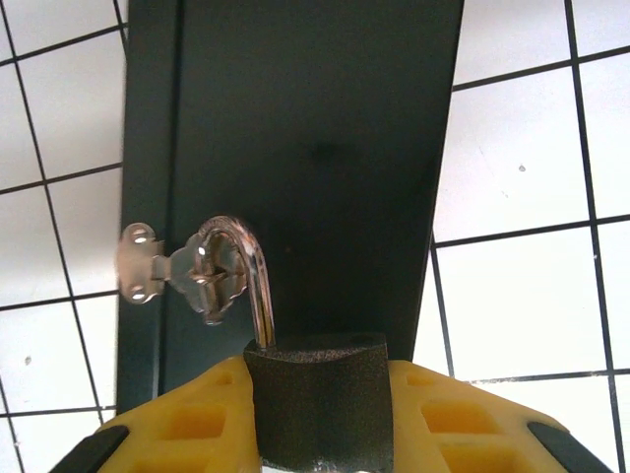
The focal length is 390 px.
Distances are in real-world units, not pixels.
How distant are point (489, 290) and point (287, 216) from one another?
207mm

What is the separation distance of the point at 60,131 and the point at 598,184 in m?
0.394

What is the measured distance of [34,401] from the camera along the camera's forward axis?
35.2cm

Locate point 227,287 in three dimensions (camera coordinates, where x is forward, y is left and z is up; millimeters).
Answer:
(105, 23, -13)

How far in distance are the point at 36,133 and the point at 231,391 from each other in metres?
0.343

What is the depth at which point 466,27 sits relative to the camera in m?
0.245

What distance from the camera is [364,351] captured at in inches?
3.16

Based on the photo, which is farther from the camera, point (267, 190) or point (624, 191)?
point (624, 191)

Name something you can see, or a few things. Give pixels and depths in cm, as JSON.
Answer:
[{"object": "thin silver shackle", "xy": [259, 292], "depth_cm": 9.2}, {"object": "padlock", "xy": [320, 409], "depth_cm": 7.7}]

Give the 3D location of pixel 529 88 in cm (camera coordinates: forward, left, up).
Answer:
(24.2, -13.5, 9.6)

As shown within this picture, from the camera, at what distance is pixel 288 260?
0.103 metres

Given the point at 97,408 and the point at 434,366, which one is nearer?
the point at 434,366

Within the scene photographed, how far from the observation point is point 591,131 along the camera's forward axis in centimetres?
23.8

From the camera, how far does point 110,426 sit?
0.065 meters

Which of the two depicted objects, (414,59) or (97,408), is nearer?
(414,59)

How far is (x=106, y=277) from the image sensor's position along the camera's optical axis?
12.64 inches

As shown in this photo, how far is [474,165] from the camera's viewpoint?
254 millimetres

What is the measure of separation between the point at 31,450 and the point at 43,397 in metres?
0.058
